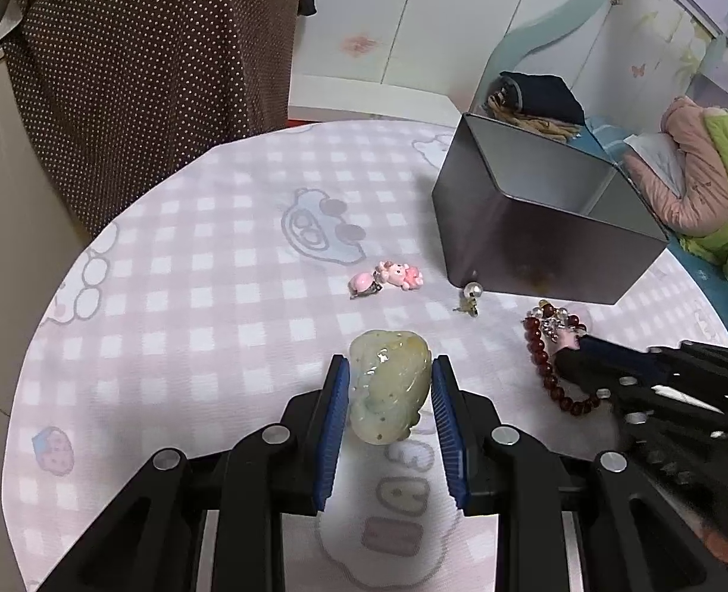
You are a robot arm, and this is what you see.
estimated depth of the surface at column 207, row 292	6.8 inches
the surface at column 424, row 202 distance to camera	9.9 inches
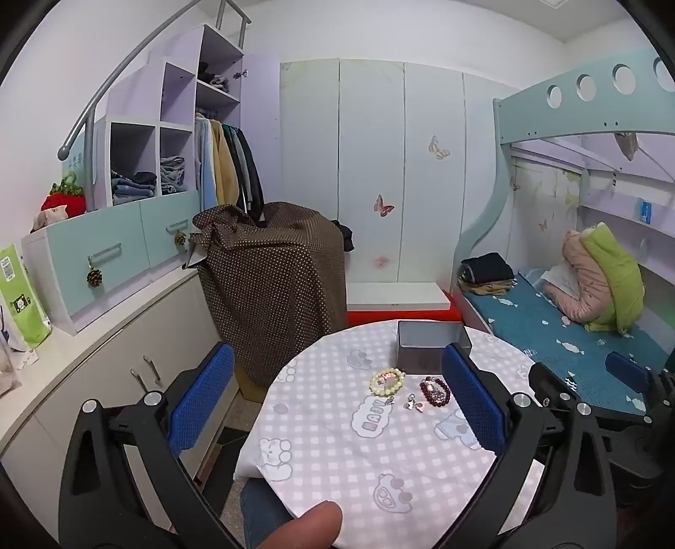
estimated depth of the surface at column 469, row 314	51.9 inches
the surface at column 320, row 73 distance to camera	49.2 inches
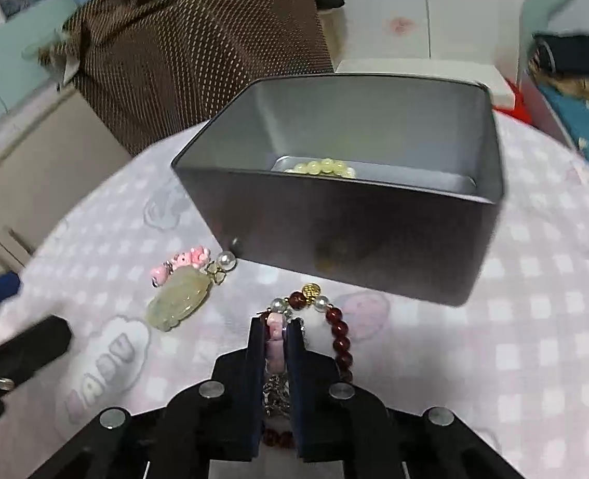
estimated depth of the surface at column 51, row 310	7.8 inches
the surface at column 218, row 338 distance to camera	6.1 inches
